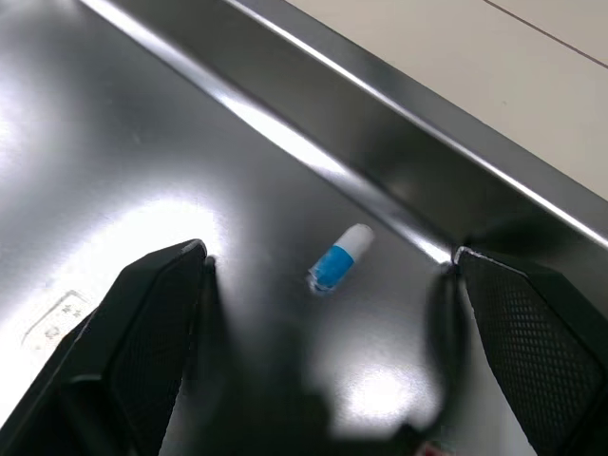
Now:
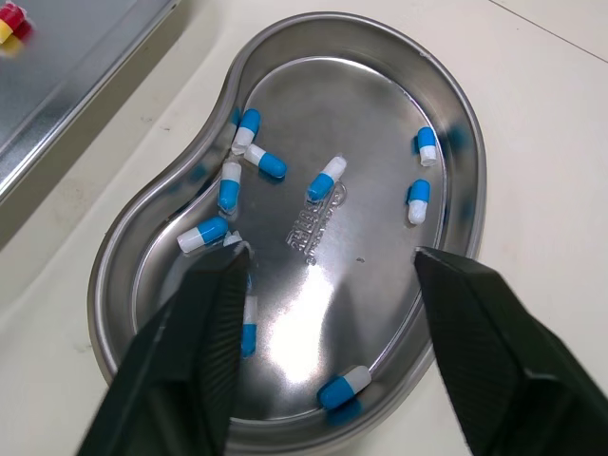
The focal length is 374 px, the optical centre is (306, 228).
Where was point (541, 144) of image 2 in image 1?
out of view
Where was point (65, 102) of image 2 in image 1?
out of view
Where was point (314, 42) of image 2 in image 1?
out of view
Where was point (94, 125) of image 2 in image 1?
out of view
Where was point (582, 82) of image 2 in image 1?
out of view
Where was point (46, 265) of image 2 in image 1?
out of view
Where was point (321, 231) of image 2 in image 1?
out of view
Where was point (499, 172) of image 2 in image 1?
out of view
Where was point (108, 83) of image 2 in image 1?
out of view
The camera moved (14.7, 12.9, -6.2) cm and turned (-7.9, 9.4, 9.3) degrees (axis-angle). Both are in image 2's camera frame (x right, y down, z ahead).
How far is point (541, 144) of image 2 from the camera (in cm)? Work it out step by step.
Match in image 1: out of view, so can't triangulate
Depth ≈ 19.3 cm
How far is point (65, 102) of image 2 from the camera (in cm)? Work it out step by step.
Match in image 1: out of view, so can't triangulate
Depth ≈ 13.5 cm
